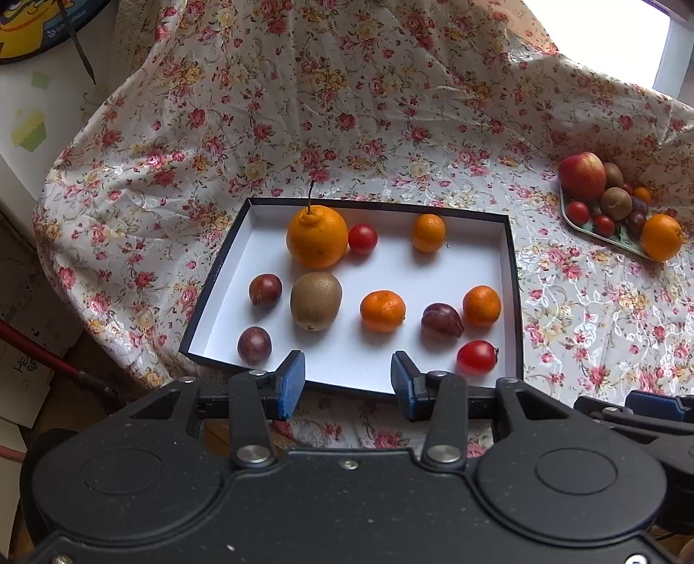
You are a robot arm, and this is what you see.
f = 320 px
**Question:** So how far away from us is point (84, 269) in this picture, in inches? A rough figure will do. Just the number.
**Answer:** 11

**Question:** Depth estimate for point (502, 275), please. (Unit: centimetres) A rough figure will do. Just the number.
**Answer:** 33

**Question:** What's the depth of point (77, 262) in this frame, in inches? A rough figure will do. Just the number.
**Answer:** 11

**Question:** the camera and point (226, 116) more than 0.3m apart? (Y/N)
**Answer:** Y

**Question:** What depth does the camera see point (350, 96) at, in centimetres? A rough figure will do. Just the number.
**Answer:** 40

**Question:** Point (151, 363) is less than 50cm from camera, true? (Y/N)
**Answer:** Y

